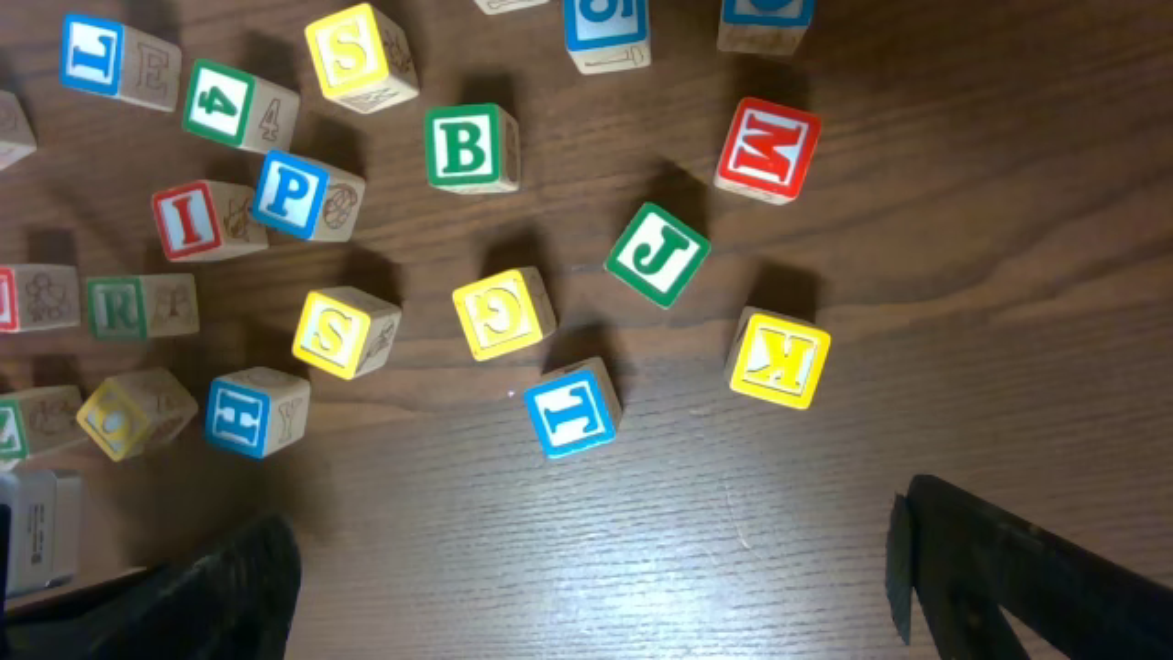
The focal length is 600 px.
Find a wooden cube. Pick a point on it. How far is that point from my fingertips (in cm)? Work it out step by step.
Where the fingertips would meet: pixel (579, 545), depth ≈ 9.5 cm
Wooden cube: pixel (356, 39), depth ≈ 23.2 cm
Forward = object depth - fingertip depth = 23.2 - 9.5 = 13.7 cm
Right of the fingertips ≈ -8.8 cm
Down from the fingertips ≈ -14.8 cm
Distance = sqrt(forward^2 + right^2 + down^2) = sqrt(13.7^2 + (-8.8)^2 + (-14.8)^2) = 22.0 cm
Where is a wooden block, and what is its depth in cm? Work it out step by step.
Position in the image: (503, 303)
Edge pixels: (492, 277), (518, 348)
Size in the image = sqrt((518 - 492)^2 + (348 - 277)^2) = 76 px
Actual size ≈ 3.0 cm
Depth = focal length * actual size / size in the image = 600 * 3.0 / 76 = 23.7 cm
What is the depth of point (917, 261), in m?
0.24
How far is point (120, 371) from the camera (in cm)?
30.5
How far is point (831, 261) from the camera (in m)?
0.24
